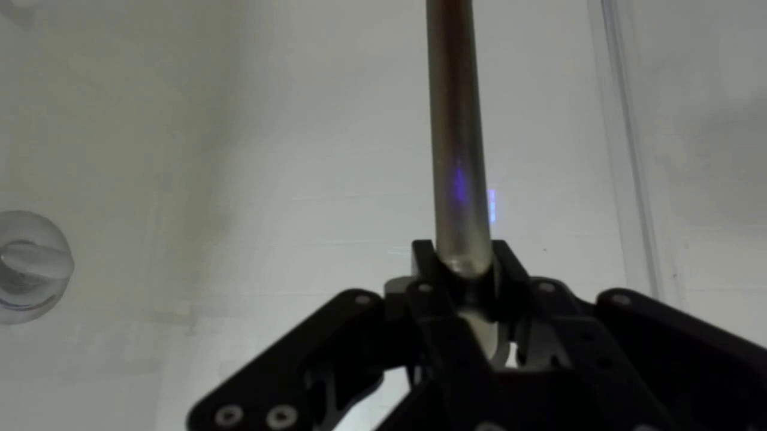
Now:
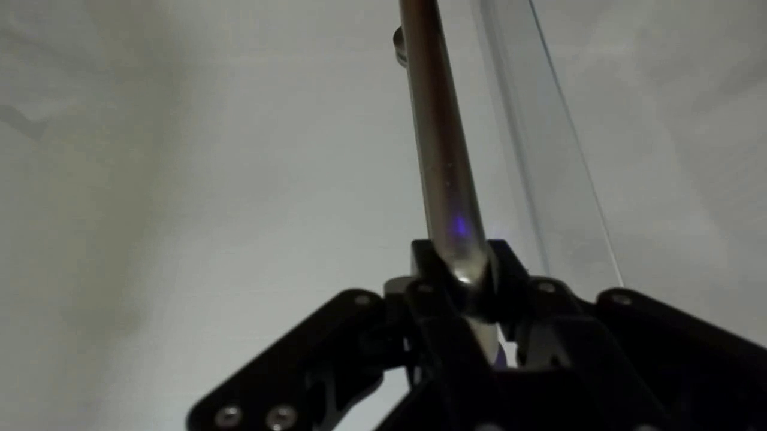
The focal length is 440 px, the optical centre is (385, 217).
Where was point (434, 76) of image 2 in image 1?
moved
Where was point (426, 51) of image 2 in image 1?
moved
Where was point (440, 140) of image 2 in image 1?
moved
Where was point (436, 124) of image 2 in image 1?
moved
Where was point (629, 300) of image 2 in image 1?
on the gripper
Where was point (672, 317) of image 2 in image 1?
on the gripper
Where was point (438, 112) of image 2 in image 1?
moved
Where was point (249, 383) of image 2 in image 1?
on the gripper
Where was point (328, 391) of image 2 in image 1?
on the gripper
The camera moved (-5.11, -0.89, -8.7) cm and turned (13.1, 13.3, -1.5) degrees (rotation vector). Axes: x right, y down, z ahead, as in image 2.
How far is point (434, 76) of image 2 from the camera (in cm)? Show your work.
Match in image 1: it moved, so can't triangulate
Depth ≈ 15.9 cm
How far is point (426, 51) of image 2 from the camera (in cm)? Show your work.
Match in image 1: it moved, so can't triangulate
Depth ≈ 16.4 cm
